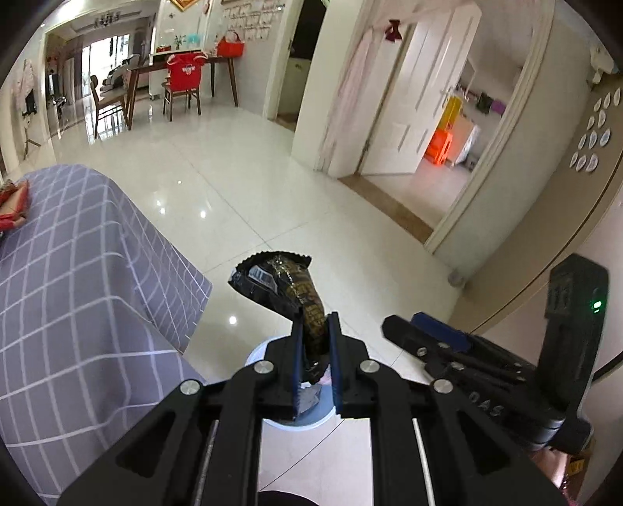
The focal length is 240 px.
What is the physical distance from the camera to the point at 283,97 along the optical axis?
2.328 metres

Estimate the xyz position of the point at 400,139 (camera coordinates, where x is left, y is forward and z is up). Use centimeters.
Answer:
(-73.4, 175.2, 103.0)

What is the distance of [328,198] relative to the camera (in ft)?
5.090

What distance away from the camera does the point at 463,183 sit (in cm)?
265.6

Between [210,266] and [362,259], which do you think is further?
[362,259]

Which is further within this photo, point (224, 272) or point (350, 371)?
point (224, 272)

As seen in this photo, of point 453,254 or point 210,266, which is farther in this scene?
point 453,254

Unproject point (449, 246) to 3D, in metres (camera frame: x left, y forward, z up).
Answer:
(-0.832, 1.306, 0.089)

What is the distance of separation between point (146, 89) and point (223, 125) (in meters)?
2.408

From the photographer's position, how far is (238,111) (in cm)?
247.1

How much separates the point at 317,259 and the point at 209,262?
512 millimetres

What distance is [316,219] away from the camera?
4.508 feet

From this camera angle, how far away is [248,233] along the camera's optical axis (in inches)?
46.39

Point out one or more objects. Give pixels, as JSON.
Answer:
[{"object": "black snack wrapper", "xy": [280, 280]}, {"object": "light blue bin", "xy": [289, 426]}, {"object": "grey checked cloth", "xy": [78, 296]}]

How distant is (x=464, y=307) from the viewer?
99.1 cm

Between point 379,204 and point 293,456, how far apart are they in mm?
1598

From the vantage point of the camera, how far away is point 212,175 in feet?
4.760

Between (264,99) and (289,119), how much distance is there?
0.399 metres
